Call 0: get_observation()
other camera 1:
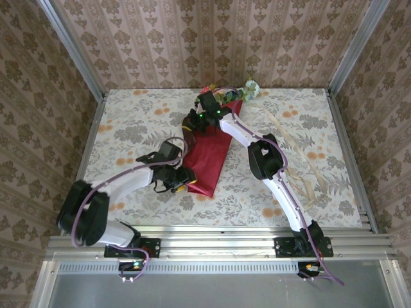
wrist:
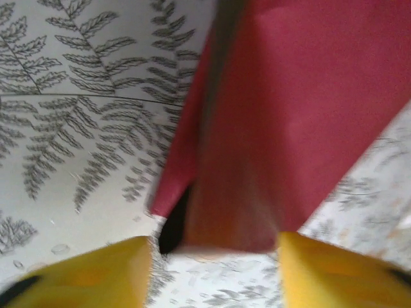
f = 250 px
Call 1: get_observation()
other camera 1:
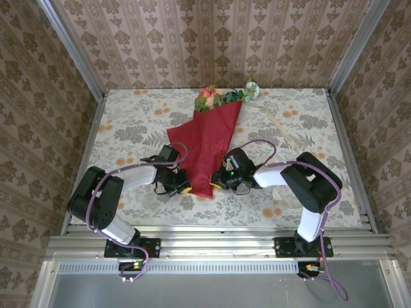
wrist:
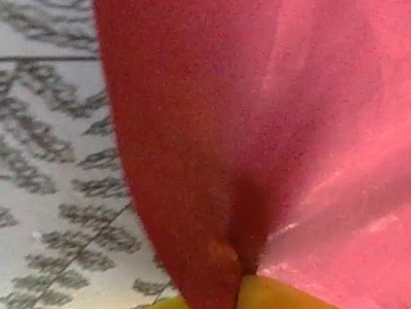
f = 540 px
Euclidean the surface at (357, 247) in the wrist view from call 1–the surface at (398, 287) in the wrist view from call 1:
2.4 centimeters
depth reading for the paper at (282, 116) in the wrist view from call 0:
12.4 centimeters
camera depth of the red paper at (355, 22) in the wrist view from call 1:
7.0 centimeters
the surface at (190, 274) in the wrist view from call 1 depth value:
7.8 centimeters
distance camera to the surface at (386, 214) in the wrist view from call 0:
28.9 centimeters
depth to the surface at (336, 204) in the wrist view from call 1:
9.3 centimeters
